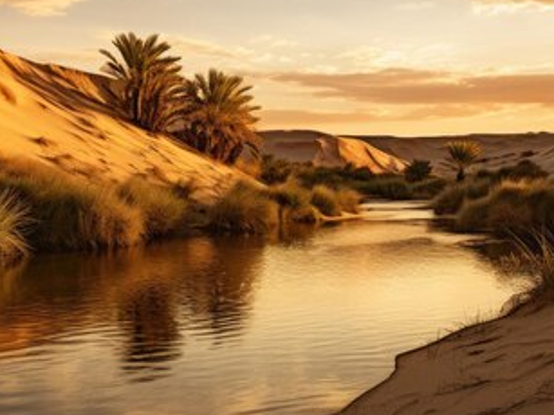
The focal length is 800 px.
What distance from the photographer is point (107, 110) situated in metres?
38.7

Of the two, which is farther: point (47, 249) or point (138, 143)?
point (138, 143)

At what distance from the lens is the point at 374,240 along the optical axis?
66.8ft

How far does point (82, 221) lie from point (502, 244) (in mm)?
9520

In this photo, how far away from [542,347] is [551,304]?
180 cm

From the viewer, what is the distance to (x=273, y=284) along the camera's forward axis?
42.0 feet

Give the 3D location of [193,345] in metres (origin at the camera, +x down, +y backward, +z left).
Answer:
(1.40, -8.18, 0.85)

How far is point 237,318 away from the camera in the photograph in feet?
32.1

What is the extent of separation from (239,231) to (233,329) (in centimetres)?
1406

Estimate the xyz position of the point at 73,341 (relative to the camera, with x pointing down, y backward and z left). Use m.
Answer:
(1.40, -8.29, 2.13)

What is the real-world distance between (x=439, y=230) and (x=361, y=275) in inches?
406

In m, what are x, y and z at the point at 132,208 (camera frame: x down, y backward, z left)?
(0.02, -19.10, 3.48)

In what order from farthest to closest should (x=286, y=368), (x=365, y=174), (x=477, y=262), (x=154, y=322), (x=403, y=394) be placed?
1. (x=365, y=174)
2. (x=477, y=262)
3. (x=154, y=322)
4. (x=286, y=368)
5. (x=403, y=394)

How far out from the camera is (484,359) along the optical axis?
610cm

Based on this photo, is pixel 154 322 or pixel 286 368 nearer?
pixel 286 368

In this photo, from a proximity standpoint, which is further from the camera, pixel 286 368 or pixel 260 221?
pixel 260 221

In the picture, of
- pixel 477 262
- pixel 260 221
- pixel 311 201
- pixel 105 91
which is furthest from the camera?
pixel 105 91

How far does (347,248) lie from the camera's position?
1857cm

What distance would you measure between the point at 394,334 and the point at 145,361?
2.78 metres

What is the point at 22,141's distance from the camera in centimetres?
2846

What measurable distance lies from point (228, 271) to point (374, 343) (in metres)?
6.31

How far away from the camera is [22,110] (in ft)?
107

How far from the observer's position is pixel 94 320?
31.4 ft
